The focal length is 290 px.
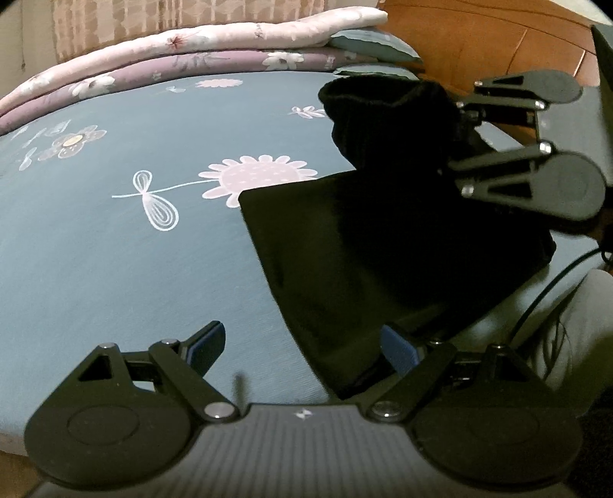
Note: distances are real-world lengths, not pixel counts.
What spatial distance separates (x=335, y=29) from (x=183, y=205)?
1062mm

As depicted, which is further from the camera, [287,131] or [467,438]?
[287,131]

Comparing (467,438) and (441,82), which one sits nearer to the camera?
(467,438)

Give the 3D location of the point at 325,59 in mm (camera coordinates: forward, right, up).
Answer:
(970, 82, 829)

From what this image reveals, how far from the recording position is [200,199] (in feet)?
1.008

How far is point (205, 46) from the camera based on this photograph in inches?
31.81

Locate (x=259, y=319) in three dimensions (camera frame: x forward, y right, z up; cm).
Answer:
(21.2, -3.4, -4.3)

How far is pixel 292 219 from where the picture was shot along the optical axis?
270mm

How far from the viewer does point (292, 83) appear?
0.763m

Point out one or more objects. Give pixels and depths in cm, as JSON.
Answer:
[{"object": "cuff", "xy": [382, 110], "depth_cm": 15.2}, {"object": "black garment", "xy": [356, 260], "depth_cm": 24.7}, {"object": "bed", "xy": [114, 268], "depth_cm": 22.6}]

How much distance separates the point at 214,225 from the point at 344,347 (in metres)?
0.175

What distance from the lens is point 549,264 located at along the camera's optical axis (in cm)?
28.8

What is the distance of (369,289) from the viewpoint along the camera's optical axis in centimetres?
23.1

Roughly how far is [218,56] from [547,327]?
3.915 feet

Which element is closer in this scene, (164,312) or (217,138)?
(164,312)

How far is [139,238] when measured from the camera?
25.5 centimetres

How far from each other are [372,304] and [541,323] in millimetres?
205

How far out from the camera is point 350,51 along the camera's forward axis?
97.4 centimetres
